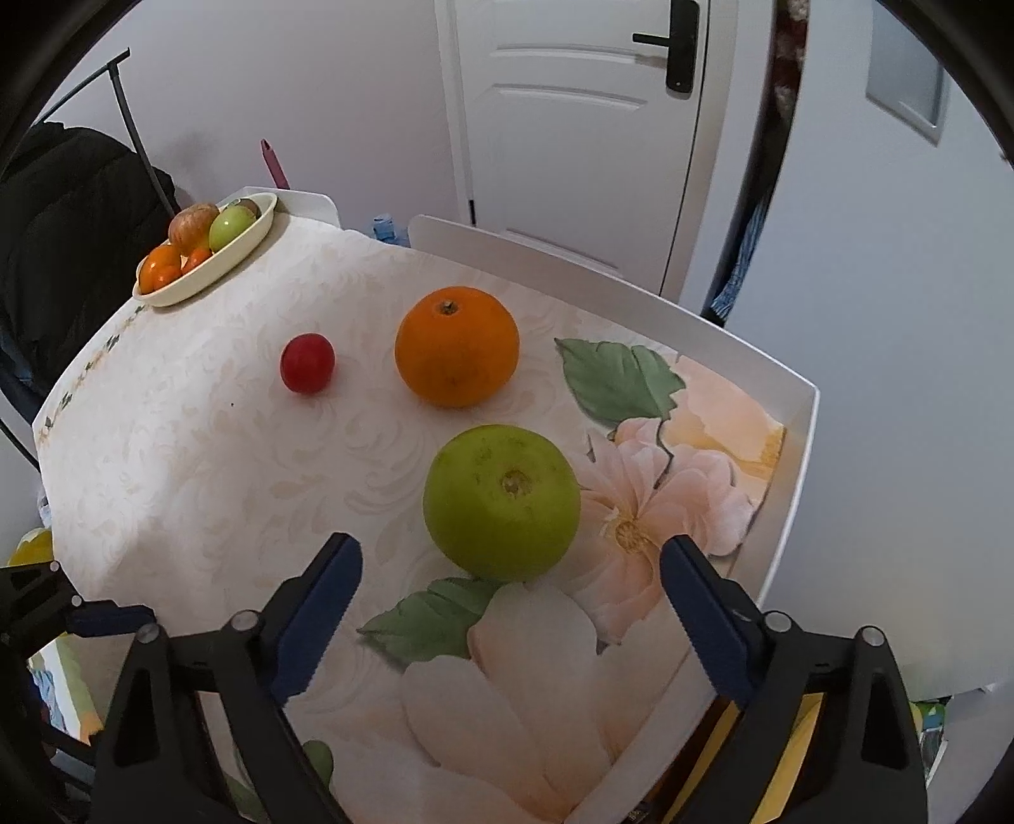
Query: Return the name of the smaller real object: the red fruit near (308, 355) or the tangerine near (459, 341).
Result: The red fruit
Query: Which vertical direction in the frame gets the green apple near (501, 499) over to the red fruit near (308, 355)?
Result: Up
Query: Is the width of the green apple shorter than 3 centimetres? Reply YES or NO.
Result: NO
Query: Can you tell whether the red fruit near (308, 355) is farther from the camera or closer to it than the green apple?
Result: Farther
